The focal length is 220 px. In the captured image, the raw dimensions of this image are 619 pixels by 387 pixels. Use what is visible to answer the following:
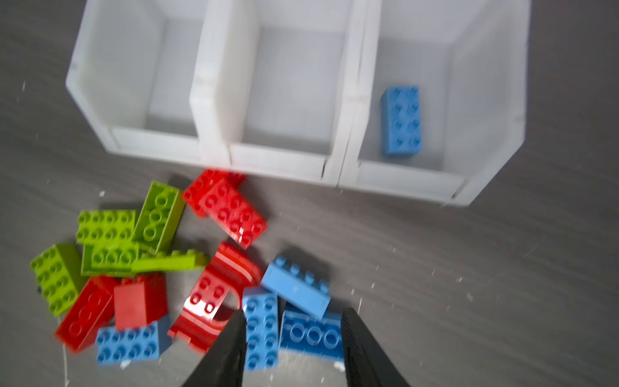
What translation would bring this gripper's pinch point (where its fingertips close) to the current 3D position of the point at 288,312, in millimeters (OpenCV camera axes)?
(-7, 52, 110)

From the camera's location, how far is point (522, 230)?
8.63 inches

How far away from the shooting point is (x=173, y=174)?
250mm

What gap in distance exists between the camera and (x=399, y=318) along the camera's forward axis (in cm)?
21.9

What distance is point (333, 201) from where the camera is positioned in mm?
234

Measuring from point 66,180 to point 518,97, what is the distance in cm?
45.0

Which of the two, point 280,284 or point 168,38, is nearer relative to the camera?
point 280,284

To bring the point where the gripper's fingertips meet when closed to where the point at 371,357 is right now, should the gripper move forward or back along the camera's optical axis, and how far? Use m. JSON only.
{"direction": "back", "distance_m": 0.029}

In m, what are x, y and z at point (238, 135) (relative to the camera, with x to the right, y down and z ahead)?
(-0.062, -0.059, 0.231)

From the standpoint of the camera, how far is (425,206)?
0.227 metres

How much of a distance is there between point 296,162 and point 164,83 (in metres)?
0.193

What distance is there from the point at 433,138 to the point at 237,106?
20.6cm

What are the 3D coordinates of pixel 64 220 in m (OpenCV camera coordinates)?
(-0.273, 0.027, 0.254)

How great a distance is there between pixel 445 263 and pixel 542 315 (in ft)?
0.322

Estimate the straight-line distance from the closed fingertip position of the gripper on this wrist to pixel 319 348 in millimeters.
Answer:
136

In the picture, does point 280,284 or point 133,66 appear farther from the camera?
point 133,66

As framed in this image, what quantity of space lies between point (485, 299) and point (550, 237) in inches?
3.44

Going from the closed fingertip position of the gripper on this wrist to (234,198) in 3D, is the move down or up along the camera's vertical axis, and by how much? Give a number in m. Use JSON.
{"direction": "up", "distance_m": 0.047}

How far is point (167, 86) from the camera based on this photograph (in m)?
0.258

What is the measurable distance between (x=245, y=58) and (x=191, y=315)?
0.821 feet

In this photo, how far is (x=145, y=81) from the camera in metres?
0.250

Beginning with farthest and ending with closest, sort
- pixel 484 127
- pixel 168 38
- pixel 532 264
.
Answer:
pixel 168 38
pixel 532 264
pixel 484 127

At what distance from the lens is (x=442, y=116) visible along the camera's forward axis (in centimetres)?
23.1

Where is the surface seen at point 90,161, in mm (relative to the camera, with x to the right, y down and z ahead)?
(-247, -39, 259)

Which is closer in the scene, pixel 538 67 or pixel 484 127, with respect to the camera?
pixel 484 127

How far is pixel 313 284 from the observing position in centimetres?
20.4

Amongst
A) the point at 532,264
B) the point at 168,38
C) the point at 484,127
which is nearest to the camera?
the point at 484,127
